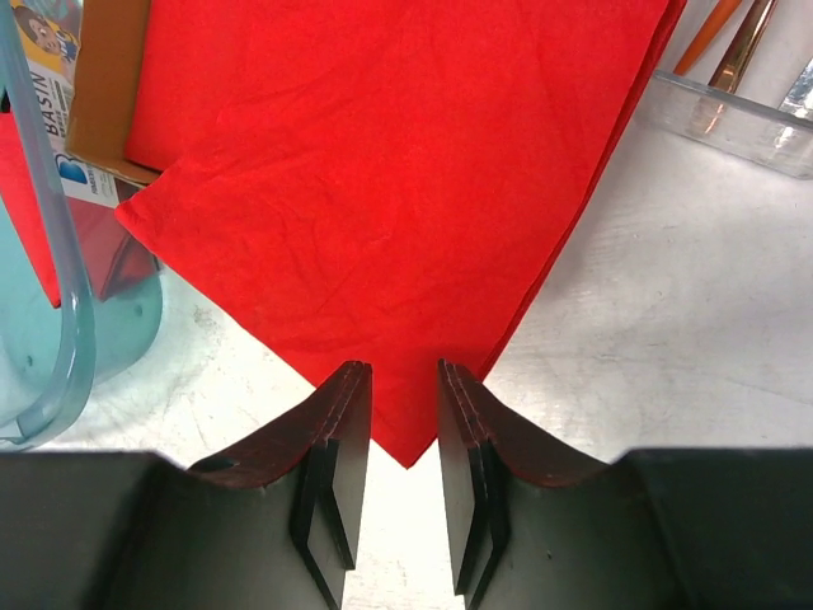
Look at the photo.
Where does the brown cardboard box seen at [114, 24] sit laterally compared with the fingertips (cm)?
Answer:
About 16.4 cm to the left, I think.
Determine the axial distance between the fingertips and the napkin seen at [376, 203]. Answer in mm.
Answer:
Roughly 83 mm.
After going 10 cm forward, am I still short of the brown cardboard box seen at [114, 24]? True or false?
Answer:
true
